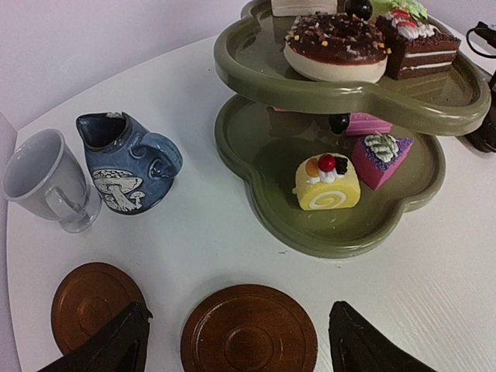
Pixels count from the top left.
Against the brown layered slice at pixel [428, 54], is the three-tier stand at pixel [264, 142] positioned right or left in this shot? left
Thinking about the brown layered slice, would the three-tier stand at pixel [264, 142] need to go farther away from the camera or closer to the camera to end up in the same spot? closer
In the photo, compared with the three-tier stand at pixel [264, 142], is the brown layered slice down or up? up
